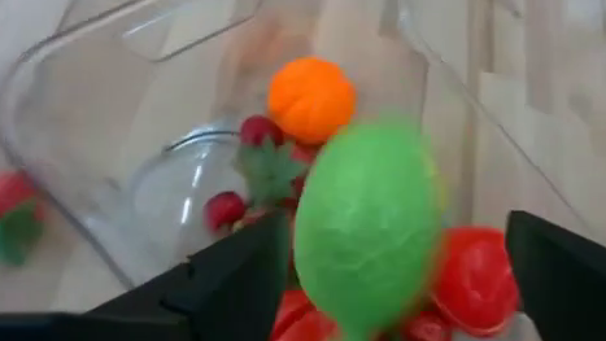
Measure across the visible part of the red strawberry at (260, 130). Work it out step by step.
Real size ≈ 2.2 cm
Opposite edges: (240, 130), (280, 130)
Size in the image = 280 − 240 = 40 px
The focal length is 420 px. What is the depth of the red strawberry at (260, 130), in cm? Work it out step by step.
Depth = focal length × real size ÷ size in the image = 420 × 2.2 ÷ 40 = 23.1 cm
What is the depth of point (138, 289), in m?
0.07
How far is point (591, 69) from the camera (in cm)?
38.3
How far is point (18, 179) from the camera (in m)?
0.19
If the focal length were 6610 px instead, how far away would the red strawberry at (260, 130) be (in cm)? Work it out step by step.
Depth = focal length × real size ÷ size in the image = 6610 × 2.2 ÷ 40 = 363.6 cm
